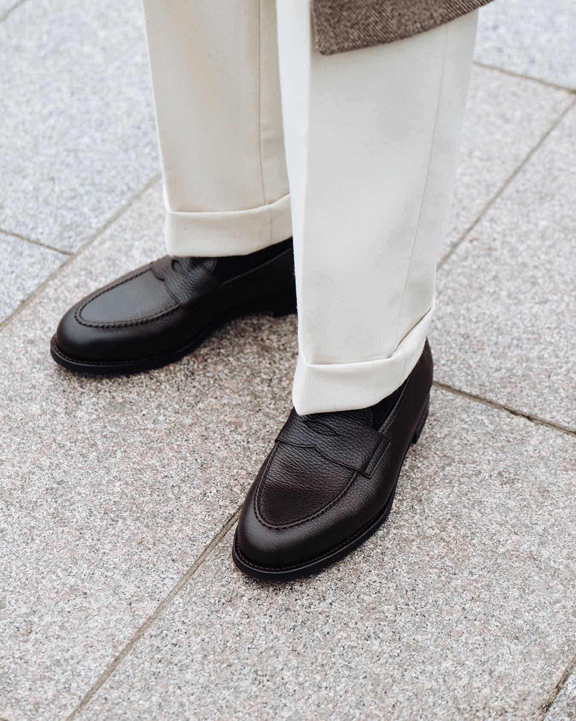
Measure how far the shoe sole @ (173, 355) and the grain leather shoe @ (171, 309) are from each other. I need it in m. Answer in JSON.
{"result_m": 0.05}
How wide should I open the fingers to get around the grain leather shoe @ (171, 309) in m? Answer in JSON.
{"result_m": 0.10}
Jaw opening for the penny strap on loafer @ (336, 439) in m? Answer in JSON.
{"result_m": 0.04}
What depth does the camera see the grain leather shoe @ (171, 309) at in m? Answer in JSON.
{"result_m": 1.29}
